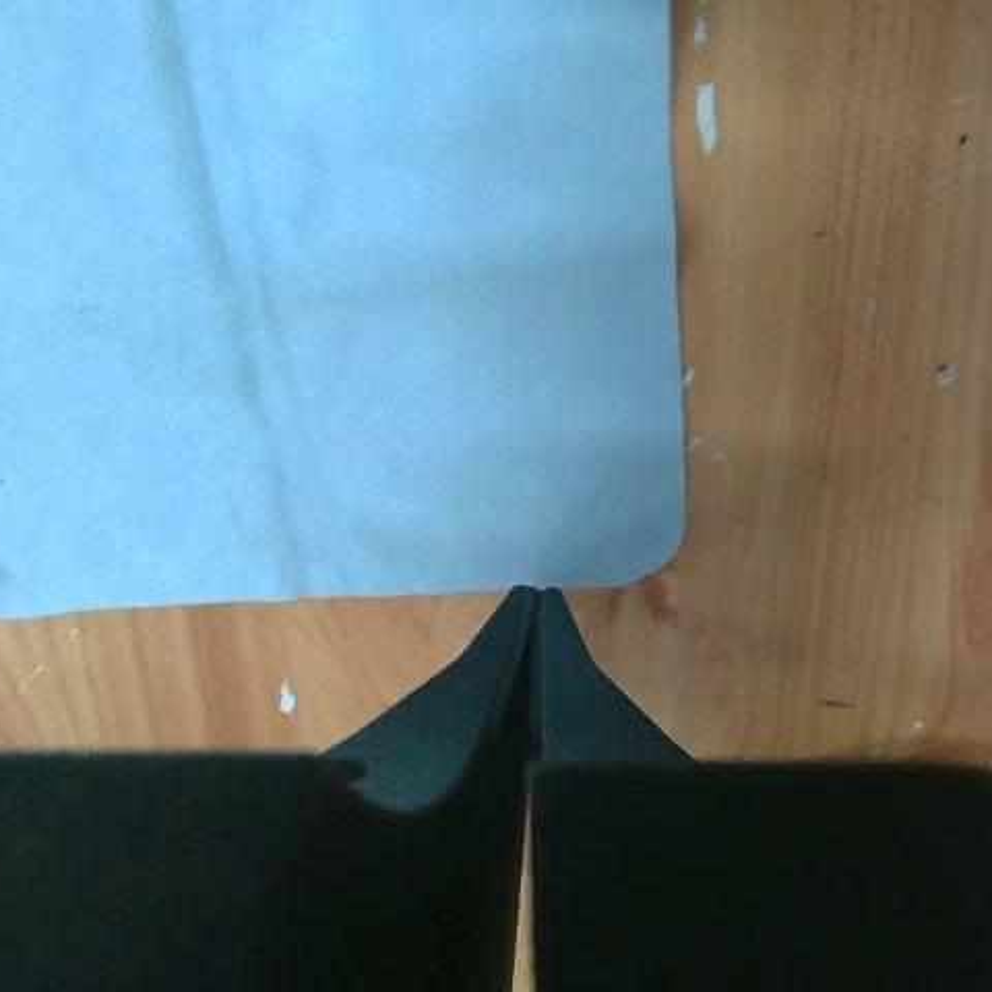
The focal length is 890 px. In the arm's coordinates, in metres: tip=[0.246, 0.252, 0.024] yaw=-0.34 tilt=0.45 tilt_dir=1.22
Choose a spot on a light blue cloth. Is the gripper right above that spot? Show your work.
Light blue cloth: at (234, 249)
Going straight down, the gripper lands at: (537, 583)
Offset right in the image ≈ -0.045 m
Offset up in the image ≈ 0.057 m
Image right, in the arm's axes = (cos(yaw), sin(yaw)) = (cos(-0.34), sin(-0.34)) = (0.943, -0.333)
Image up, in the arm's axes = (-sin(yaw), cos(yaw)) = (0.333, 0.943)
Move = offset right × image right + offset up × image up = -0.045 × (0.943, -0.333) + 0.057 × (0.333, 0.943) = (-0.023, 0.069) m
Goal = tip + move = (0.246, 0.252) + (-0.023, 0.069) = (0.223, 0.321) m
Distance to move = √((-0.023)² + 0.069²) = 0.073 m
Lined up (within 0.02 m)? 0.073 ≥ 0.02, so no
